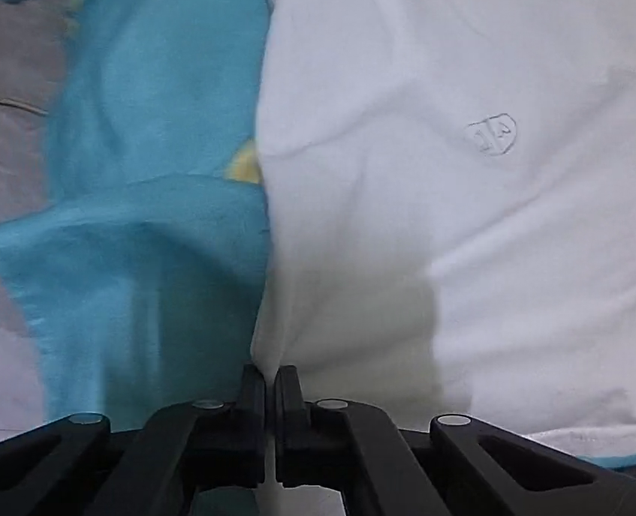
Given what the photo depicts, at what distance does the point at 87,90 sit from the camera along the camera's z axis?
251mm

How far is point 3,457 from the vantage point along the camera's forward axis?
0.077 metres

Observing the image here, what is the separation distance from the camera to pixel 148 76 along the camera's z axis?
0.249 meters

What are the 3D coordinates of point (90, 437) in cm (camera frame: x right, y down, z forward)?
(-3.9, 3.1, 8.7)

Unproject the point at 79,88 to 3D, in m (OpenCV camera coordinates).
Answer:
(-0.118, -0.086, 0.253)

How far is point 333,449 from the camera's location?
10.1 cm

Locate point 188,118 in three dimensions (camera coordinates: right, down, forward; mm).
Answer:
(-57, -63, 241)

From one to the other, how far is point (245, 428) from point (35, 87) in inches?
27.14

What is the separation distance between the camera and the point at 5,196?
24.47 inches

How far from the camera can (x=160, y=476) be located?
0.076 metres

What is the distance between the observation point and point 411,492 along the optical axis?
2.93 inches

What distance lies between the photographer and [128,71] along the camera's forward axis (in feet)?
0.816

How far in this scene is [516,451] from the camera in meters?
0.089
